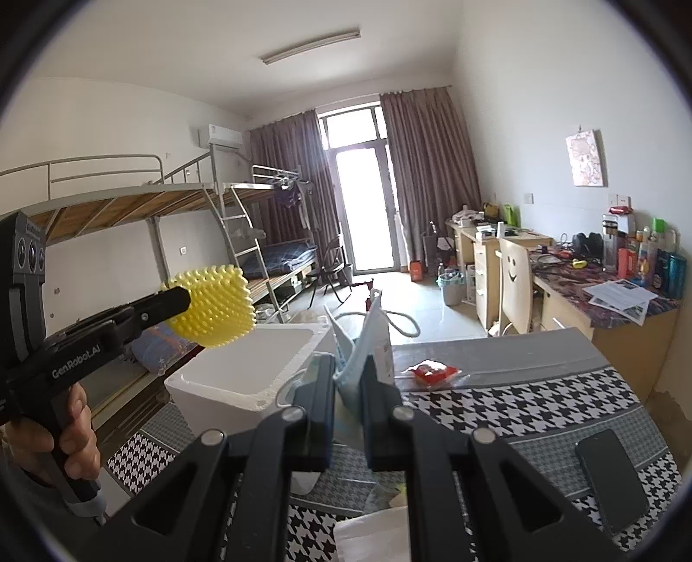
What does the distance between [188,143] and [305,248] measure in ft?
7.413

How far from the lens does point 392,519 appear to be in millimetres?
185

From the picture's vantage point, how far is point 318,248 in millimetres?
3943

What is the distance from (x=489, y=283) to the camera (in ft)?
5.495

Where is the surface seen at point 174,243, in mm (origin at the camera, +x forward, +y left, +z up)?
(2432, 1898, 558)

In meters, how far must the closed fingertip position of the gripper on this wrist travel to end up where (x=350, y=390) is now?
0.031

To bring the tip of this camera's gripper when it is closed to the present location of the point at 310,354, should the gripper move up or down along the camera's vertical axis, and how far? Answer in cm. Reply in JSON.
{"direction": "down", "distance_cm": 3.1}

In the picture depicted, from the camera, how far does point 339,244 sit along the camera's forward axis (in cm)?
309.8

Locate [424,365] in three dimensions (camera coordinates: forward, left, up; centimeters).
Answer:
(46.0, -14.2, -13.0)

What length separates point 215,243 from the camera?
3.107 metres

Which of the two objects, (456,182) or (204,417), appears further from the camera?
(456,182)

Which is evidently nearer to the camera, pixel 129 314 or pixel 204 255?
pixel 129 314

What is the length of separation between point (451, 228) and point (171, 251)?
3359 mm

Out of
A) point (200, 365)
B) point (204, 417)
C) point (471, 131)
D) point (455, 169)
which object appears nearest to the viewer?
point (204, 417)

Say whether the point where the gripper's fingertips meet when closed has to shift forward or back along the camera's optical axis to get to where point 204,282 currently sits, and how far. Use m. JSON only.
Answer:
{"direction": "forward", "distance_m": 0.041}

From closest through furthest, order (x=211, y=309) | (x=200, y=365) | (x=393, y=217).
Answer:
(x=211, y=309) < (x=200, y=365) < (x=393, y=217)

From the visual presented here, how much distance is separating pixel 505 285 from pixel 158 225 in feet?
9.918

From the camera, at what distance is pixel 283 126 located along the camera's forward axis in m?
3.506

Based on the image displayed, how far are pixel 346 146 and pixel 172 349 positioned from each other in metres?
3.617

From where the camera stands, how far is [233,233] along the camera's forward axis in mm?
2105

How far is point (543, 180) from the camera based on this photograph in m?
1.397

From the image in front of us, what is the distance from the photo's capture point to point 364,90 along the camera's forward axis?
308.8 cm

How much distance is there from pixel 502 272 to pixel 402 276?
2.510m

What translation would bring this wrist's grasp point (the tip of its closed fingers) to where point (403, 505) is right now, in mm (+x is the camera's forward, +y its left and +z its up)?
(66, -54, -171)

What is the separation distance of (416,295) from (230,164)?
10.667ft

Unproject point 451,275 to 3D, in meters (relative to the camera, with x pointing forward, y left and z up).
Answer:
(2.534, -1.056, 0.189)

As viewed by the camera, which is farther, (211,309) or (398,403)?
(211,309)
